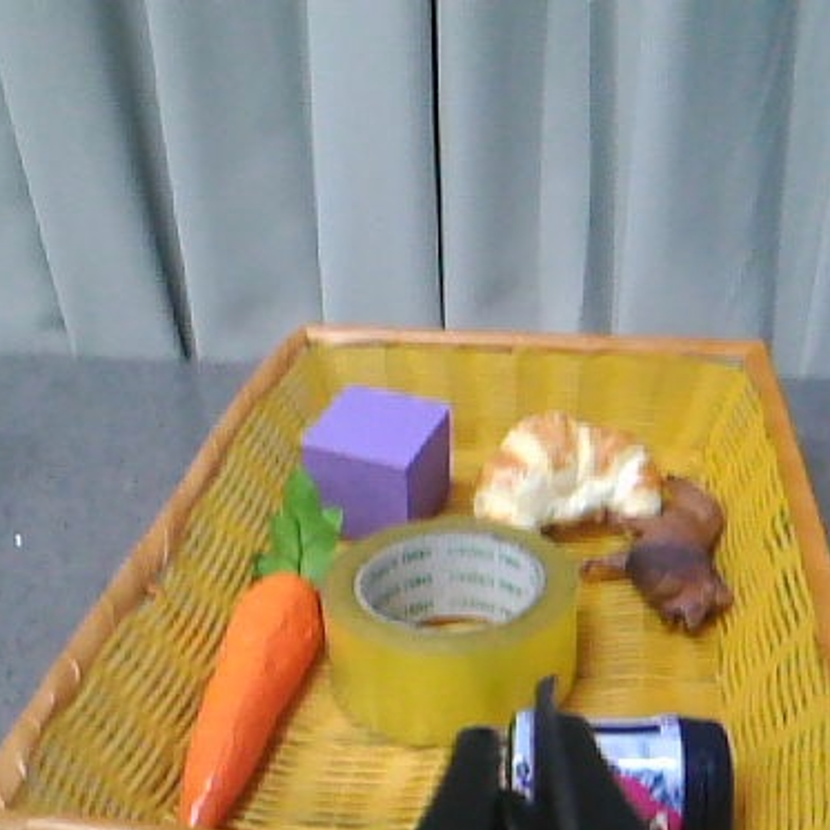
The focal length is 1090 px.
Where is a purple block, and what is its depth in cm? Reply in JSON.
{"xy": [381, 443], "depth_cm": 54.7}
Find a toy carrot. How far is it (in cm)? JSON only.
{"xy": [272, 644], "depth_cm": 46.1}
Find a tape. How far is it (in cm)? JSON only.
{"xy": [450, 610], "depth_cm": 52.0}
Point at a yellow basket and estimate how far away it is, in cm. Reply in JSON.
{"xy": [83, 777], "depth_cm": 39.0}
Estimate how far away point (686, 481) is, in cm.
57.9
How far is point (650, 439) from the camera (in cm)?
65.6
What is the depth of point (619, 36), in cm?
69.7
